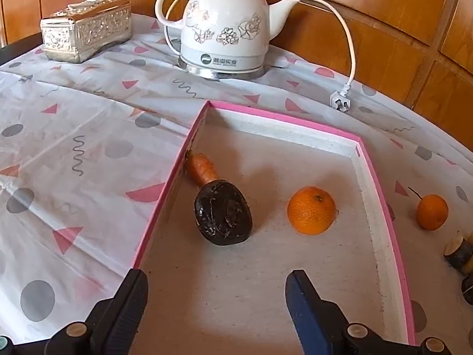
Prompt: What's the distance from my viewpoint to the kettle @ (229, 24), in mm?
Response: 355

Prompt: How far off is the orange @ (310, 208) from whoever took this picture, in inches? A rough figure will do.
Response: 8

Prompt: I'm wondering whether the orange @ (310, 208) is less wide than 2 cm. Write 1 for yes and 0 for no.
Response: 0

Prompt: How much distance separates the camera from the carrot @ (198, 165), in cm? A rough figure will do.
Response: 24

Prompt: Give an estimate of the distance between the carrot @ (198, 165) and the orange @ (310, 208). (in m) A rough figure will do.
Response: 0.10

